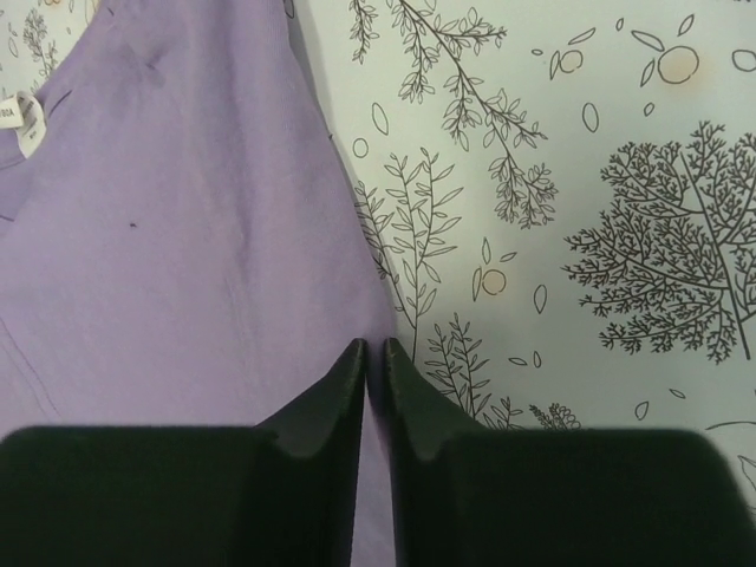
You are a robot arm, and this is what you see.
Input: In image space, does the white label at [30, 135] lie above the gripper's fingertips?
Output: yes
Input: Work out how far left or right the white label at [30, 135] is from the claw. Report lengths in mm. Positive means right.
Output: -171
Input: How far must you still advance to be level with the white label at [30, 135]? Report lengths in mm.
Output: 121
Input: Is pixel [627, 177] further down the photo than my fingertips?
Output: no
